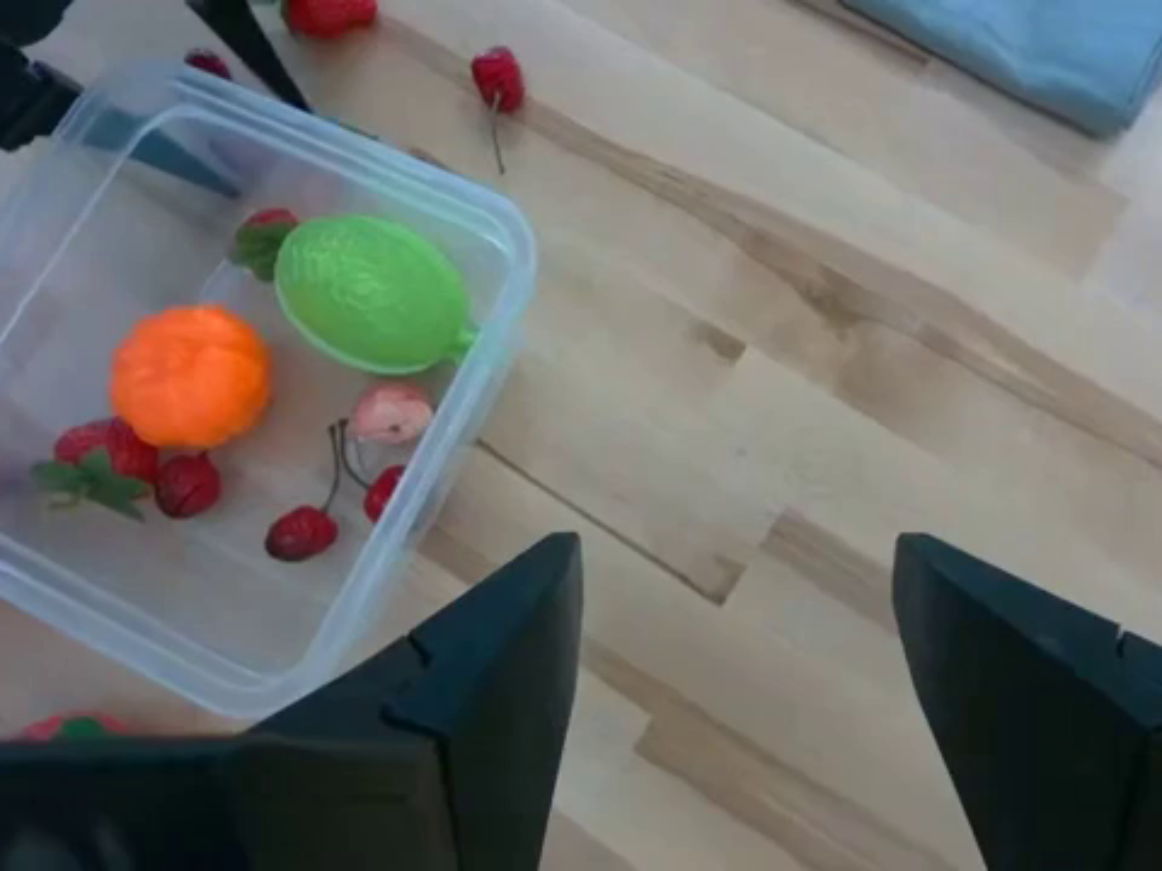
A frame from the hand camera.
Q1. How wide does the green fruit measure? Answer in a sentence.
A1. The breadth of the green fruit is about 6.6 centimetres.

